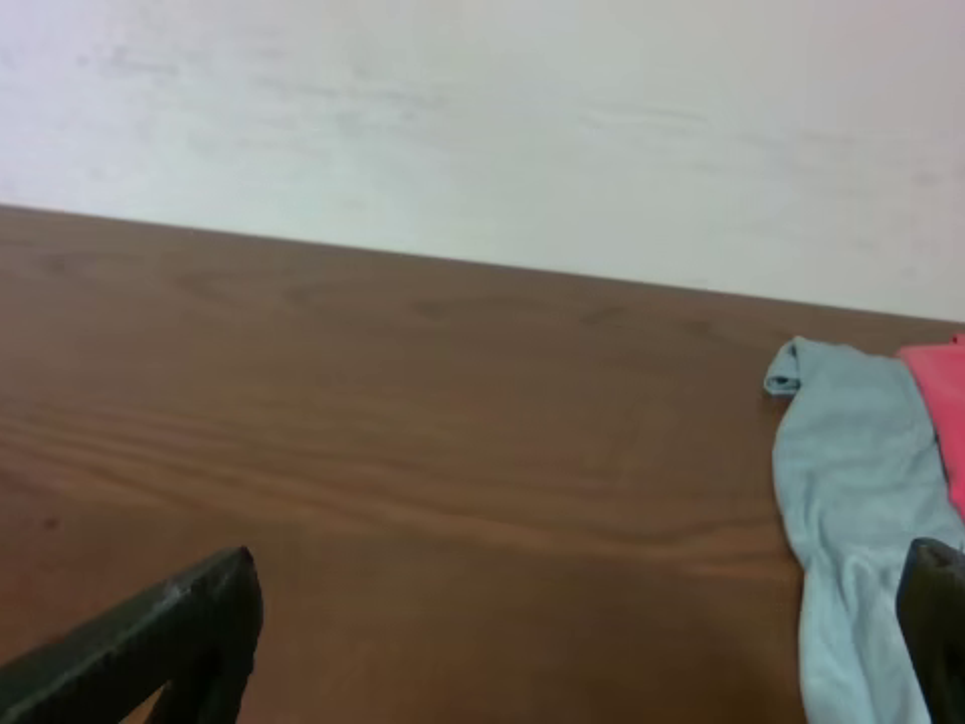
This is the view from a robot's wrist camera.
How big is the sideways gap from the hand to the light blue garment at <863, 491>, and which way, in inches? Should be 6.5 inches to the right.
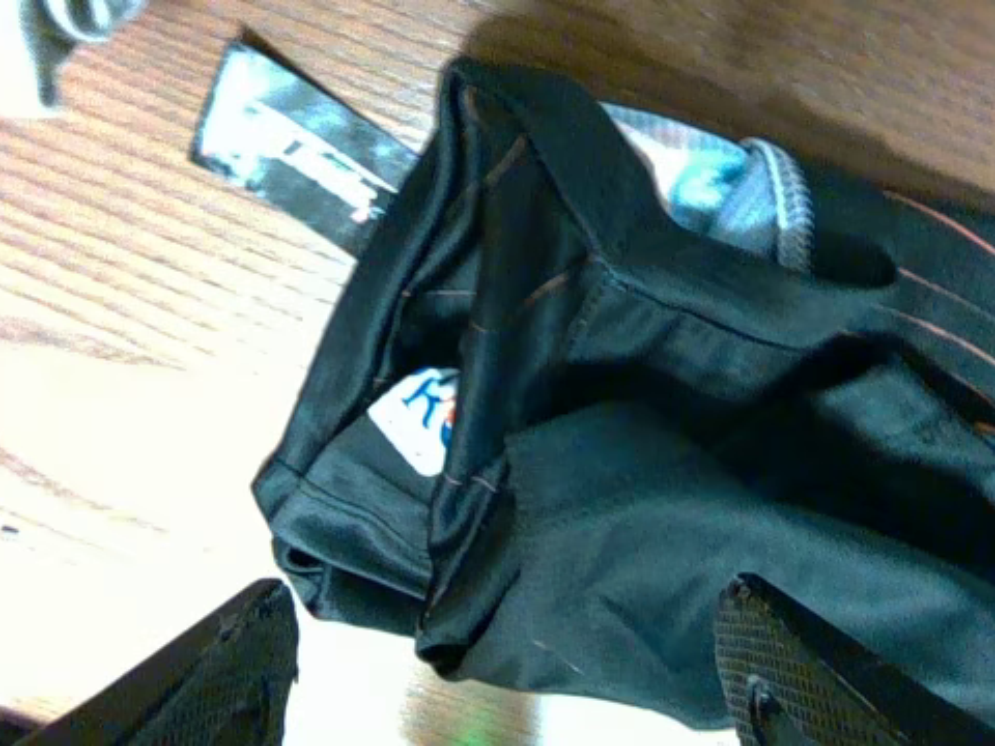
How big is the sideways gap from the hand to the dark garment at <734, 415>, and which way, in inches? Should be 1.9 inches to the right.
